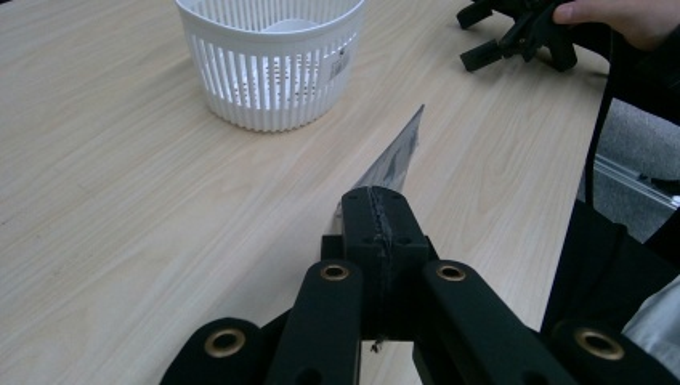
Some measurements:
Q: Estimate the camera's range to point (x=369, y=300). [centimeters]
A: 8.4
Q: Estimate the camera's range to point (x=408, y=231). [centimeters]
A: 9.0
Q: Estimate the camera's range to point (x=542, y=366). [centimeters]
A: 5.0
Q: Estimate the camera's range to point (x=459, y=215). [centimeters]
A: 28.9
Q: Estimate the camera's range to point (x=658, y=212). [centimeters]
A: 119.1
